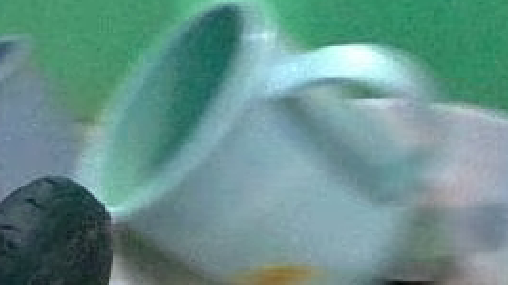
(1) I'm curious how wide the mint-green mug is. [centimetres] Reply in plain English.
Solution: About 7.2 cm, judging by the image.
